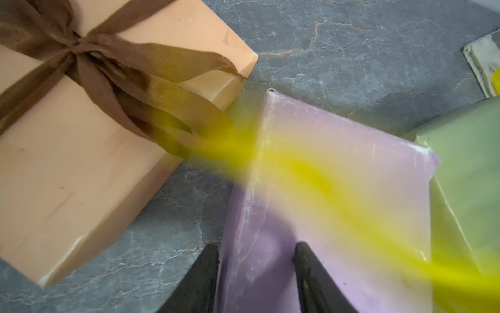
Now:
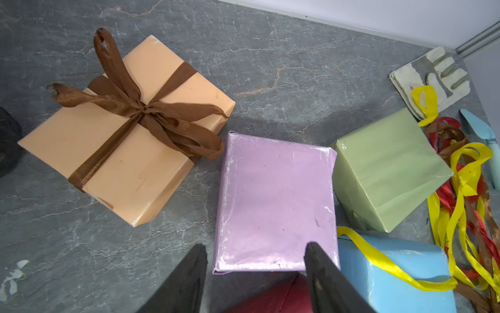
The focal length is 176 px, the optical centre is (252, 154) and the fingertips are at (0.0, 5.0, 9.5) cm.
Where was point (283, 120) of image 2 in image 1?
[321, 99]
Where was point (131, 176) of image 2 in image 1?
[43, 182]
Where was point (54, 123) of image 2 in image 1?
out of view
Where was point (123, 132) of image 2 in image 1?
[30, 90]
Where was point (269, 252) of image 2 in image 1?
out of view
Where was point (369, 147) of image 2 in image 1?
[464, 150]
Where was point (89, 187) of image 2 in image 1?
out of view
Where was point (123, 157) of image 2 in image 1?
[27, 142]
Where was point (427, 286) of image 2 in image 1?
out of view
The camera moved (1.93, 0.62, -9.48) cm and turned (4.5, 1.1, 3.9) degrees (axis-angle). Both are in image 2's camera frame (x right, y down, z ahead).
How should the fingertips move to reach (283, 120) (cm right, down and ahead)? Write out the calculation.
In image 1: (321, 99)
Lens distortion: small
Corrected for the turn = (321, 99) rotated by (-4.5, -1.1, -3.9) degrees = (312, 110)
Parallax in x = 312 - 283 = 29 px
Pixels from centre = 312 - 252 = 60 px
Depth = (focal length * move right - pixels from centre * move ahead) / parallax = (176 * 1.93 - 60 * (-9.48)) / 29 = (339.68 - (-568.8)) / 29 = 908.48 / 29 = 31.3 cm
Right of the camera ~ 5.6 cm
Down from the camera ~ -5.7 cm
Offset = (right, down, depth) - fingertips = (5.6, -5.7, 31.3) - (0.0, 5.0, 9.5) = (5.6, -10.7, 21.8) cm
Between the fingers? no
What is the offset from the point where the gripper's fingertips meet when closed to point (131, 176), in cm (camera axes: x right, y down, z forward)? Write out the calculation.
In image 1: (43, 182)
Lens distortion: small
Corrected for the turn = (43, 182) rotated by (-4.5, -1.1, -3.9) degrees = (33, 212)
Parallax in x = 33 - 131 = -98 px
Pixels from centre = 33 - 252 = -219 px
Depth = (focal length * move right - pixels from centre * move ahead) / parallax = (176 * 1.93 - (-219) * (-9.48)) / (-98) = (339.68 - 2076.12) / (-98) = -1736.44 / (-98) = 17.7 cm
Right of the camera = (x - centre x) * depth / focal length = (131 - 252) * 17.7 / 176 = -12.2 cm
Down from the camera = (y - centre y) * depth / focal length = (176 - 154) * 17.7 / 176 = 2.2 cm
Offset = (right, down, depth) - fingertips = (-12.2, 2.2, 17.7) - (0.0, 5.0, 9.5) = (-12.2, -2.8, 8.2) cm
Between the fingers? no
